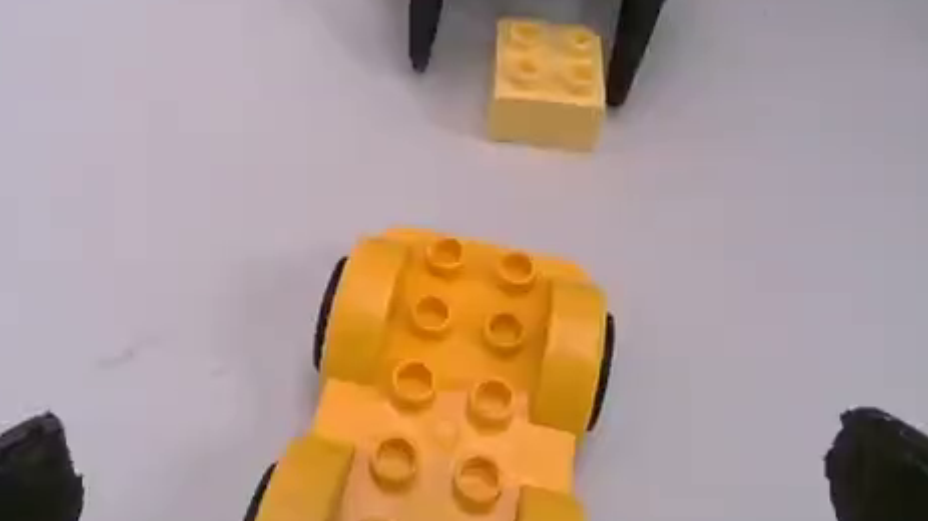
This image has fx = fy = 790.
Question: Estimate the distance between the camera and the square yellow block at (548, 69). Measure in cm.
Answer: 22.9 centimeters

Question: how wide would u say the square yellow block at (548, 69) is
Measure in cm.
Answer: 3.1 centimeters

